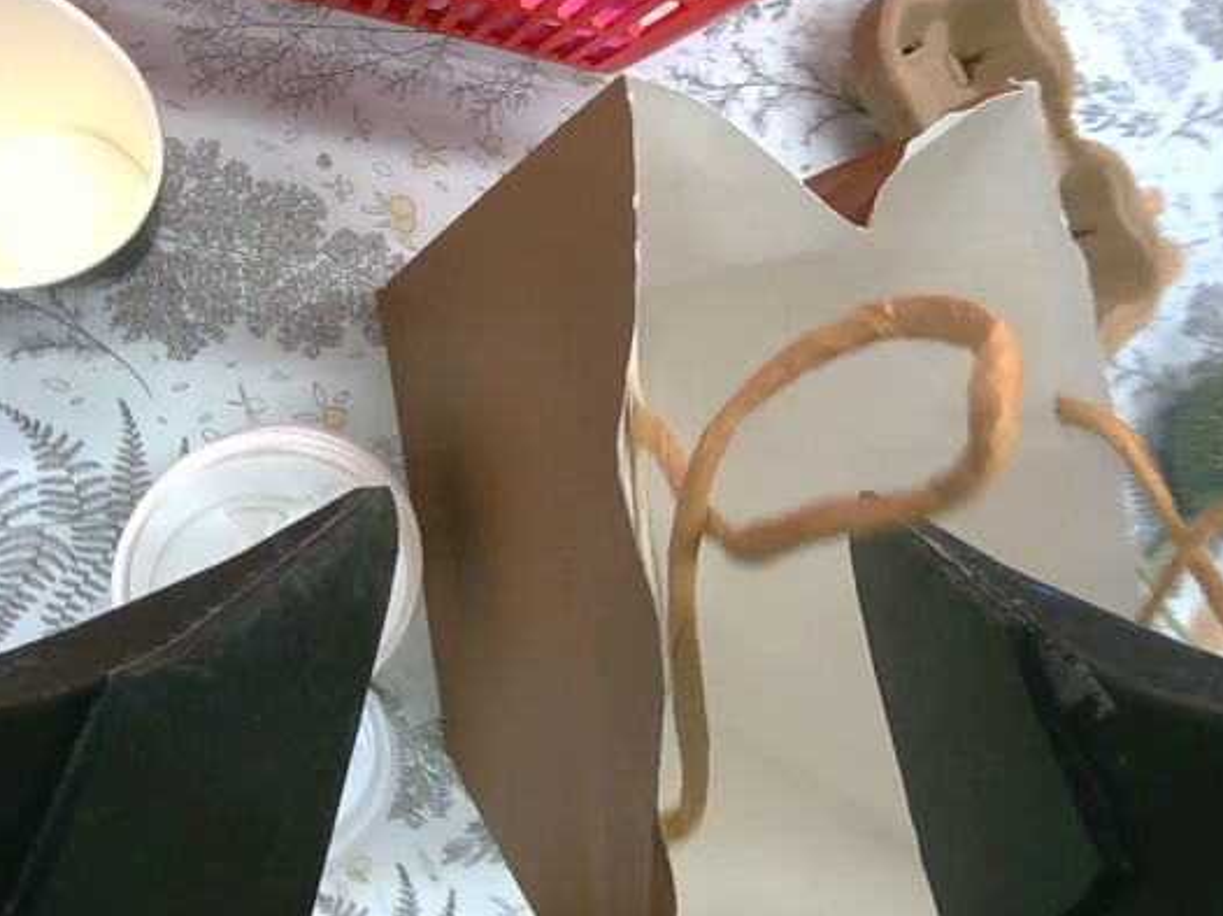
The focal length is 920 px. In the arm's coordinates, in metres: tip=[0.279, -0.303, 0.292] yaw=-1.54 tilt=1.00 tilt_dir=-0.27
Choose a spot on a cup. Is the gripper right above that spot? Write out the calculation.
Cup: pixel (33, 119)
Where the gripper would land: (370, 477)
Gap right in the image ≈ -0.126 m
Gap up in the image ≈ 0.131 m
Image right, in the arm's axes = (cos(yaw), sin(yaw)) = (cos(-1.54), sin(-1.54)) = (0.031, -1.000)
Image up, in the arm's axes = (-sin(yaw), cos(yaw)) = (1.000, 0.031)
Move = gap right · image right + gap up · image up = -0.126 · (0.031, -1.000) + 0.131 · (1.000, 0.031) = (0.127, 0.130) m
New position = tip + move = (0.279, -0.303) + (0.127, 0.130) = (0.406, -0.173) m
Distance to move = √(0.127² + 0.130²) = 0.182 m
Lined up (within 0.02 m)? 0.182 ≥ 0.02, so no
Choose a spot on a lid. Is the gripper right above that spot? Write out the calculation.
Lid: pixel (368, 786)
Where the gripper would land: (370, 477)
Gap right in the image ≈ 0.002 m
Gap up in the image ≈ -0.134 m
Image right, in the arm's axes = (cos(yaw), sin(yaw)) = (cos(-1.54), sin(-1.54)) = (0.031, -1.000)
Image up, in the arm's axes = (-sin(yaw), cos(yaw)) = (1.000, 0.031)
Move = gap right · image right + gap up · image up = 0.002 · (0.031, -1.000) + (-0.134) · (1.000, 0.031) = (-0.134, -0.006) m
New position = tip + move = (0.279, -0.303) + (-0.134, -0.006) = (0.145, -0.309) m
Distance to move = √((-0.134)² + (-0.006)²) = 0.134 m
Lined up (within 0.02 m)? 0.134 ≥ 0.02, so no
